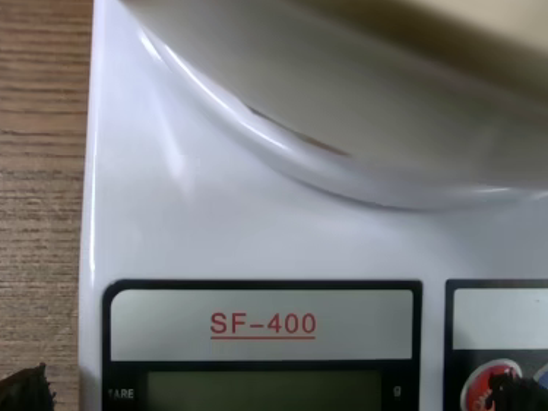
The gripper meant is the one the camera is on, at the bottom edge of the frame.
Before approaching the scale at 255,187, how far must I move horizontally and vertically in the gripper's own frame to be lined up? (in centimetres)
left by 0.5 and up by 3.6
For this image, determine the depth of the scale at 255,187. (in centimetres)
10.2
